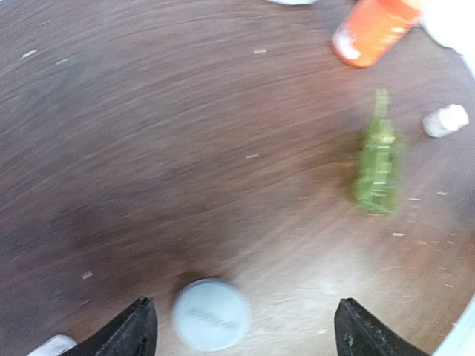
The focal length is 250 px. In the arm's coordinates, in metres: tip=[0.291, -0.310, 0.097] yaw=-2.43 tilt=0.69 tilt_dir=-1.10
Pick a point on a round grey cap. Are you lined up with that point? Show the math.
Round grey cap: at (211, 311)
Where the gripper would land if lowered vertically: (226, 286)
Error right in the picture ≈ -0.011 m
Error up in the picture ≈ -0.017 m
Picture right, in the arm's axes = (cos(yaw), sin(yaw)) = (cos(-2.43), sin(-2.43)) = (-0.757, -0.653)
Picture up, in the arm's axes = (-sin(yaw), cos(yaw)) = (0.653, -0.757)
Move = error right × picture right + error up × picture up = -0.011 × (-0.757, -0.653) + (-0.017) × (0.653, -0.757) = (-0.003, 0.020) m
Goal = tip + move = (0.291, -0.310) + (-0.003, 0.020) = (0.288, -0.290) m
Length of the move = √((-0.003)² + 0.020²) = 0.02022 m
Lined up (within 0.02 m)? 0.02022 ≥ 0.02, so no
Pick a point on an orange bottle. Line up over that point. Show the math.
Orange bottle: at (375, 24)
Where the gripper would land if lowered vertically: (226, 286)
Error right in the picture ≈ 0.132 m
Error up in the picture ≈ 0.230 m
Picture right, in the arm's axes = (cos(yaw), sin(yaw)) = (cos(-2.43), sin(-2.43)) = (-0.757, -0.653)
Picture up, in the arm's axes = (-sin(yaw), cos(yaw)) = (0.653, -0.757)
Move = error right × picture right + error up × picture up = 0.132 × (-0.757, -0.653) + 0.230 × (0.653, -0.757) = (0.050, -0.260) m
Goal = tip + move = (0.291, -0.310) + (0.050, -0.260) = (0.341, -0.570) m
Length of the move = √(0.050² + (-0.260)²) = 0.265 m
Already lined up (within 0.02 m)? 0.265 ≥ 0.02, so no
